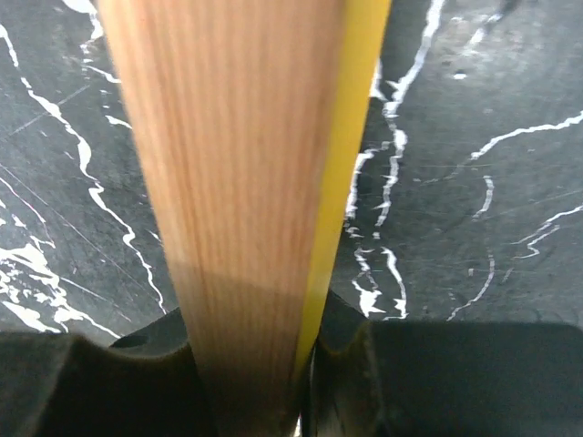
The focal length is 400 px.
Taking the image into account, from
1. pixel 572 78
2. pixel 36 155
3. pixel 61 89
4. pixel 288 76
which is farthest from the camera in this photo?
pixel 36 155

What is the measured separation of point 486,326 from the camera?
3.4 centimetres

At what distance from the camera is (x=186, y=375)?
61 millimetres

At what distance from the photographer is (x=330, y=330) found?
0.261 feet

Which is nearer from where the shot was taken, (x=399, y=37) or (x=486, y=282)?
(x=399, y=37)

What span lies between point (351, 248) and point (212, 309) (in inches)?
3.26

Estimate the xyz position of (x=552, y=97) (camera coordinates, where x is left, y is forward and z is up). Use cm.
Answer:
(-6.0, 9.1, 2.8)

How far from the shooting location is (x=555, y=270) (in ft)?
0.425

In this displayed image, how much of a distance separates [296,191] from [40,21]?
0.094 metres

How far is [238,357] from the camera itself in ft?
0.228

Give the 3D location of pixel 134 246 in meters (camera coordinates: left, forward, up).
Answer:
(0.064, 0.160, -0.011)

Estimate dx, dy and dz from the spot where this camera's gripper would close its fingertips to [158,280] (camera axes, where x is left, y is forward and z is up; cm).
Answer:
(5.0, 2.6, -0.9)

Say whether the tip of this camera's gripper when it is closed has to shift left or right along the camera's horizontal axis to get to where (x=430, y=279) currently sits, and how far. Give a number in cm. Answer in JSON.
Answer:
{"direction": "right", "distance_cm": 5.9}

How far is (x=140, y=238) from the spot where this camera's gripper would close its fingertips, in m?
0.052

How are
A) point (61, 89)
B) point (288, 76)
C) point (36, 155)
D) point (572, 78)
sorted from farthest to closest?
point (36, 155) > point (61, 89) > point (572, 78) > point (288, 76)

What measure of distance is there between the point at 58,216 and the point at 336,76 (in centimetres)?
15.0

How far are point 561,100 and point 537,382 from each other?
0.277 feet

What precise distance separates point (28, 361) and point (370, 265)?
0.123m

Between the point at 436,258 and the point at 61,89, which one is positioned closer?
the point at 61,89

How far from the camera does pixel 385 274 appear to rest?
0.145 m

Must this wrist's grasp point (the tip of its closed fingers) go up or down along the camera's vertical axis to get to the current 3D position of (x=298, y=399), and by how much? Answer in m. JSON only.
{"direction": "down", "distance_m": 0.019}

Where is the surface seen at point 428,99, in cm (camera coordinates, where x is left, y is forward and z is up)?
(-3.3, 9.6, 2.9)

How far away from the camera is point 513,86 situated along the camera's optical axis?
0.091 m

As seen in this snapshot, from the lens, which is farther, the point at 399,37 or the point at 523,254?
the point at 523,254

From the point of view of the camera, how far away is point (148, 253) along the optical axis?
0.530 feet

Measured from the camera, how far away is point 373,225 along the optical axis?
129mm

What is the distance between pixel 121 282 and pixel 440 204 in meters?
0.143
